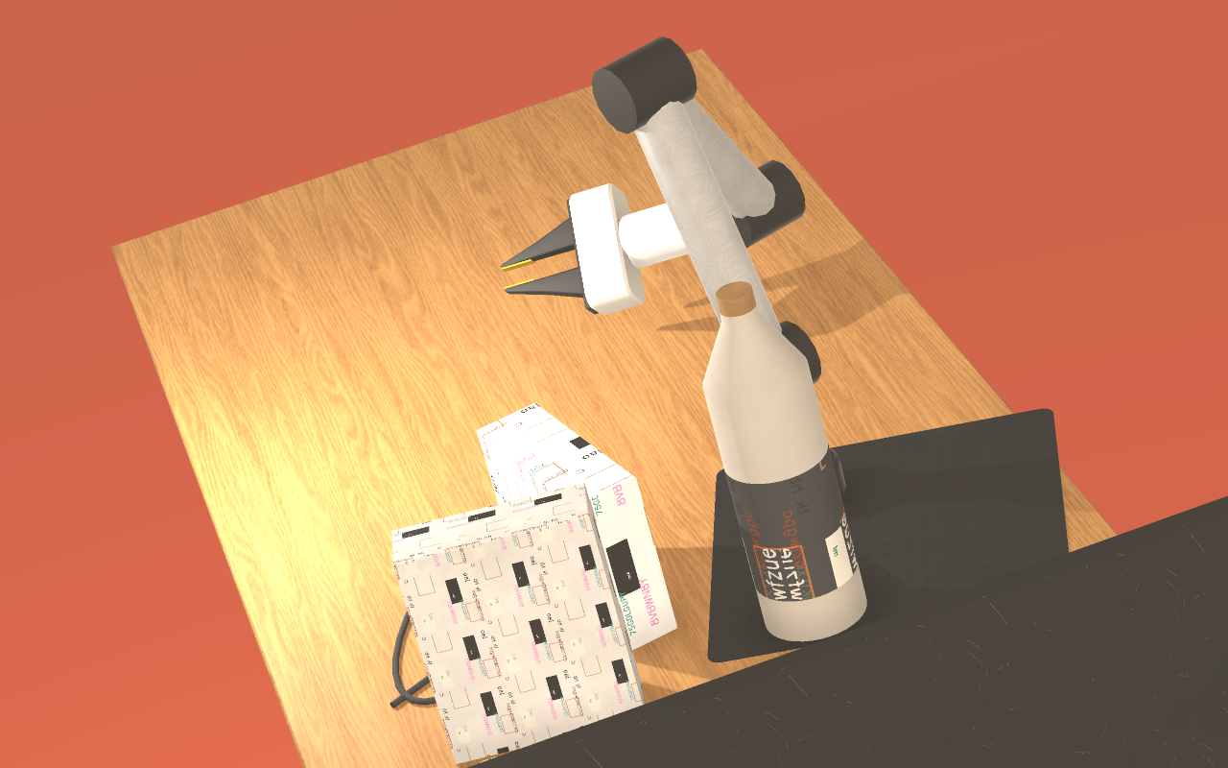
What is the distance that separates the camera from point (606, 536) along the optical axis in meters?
3.16

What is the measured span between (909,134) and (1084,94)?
0.28 metres

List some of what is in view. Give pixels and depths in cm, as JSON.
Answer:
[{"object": "bottle", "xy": [781, 475], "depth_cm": 307.7}]

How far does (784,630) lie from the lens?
315.6cm

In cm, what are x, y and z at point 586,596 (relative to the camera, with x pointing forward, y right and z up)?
(305.3, -2.2, -17.1)

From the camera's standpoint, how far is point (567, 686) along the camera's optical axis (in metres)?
3.09

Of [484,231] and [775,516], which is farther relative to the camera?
[484,231]

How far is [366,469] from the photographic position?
3.61 meters

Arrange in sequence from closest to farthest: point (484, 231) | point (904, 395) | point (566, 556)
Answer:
point (566, 556) < point (904, 395) < point (484, 231)

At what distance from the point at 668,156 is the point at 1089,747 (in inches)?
29.11

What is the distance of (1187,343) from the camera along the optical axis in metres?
5.10

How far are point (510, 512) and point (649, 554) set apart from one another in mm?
174

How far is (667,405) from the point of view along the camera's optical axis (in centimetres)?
357.5

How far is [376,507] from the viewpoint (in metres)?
3.54

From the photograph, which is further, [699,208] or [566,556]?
[699,208]

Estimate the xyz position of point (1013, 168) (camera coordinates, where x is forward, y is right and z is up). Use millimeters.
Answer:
(5694, 601, 324)

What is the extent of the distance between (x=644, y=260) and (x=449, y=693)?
0.63 meters

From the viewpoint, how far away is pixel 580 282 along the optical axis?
3.59 meters
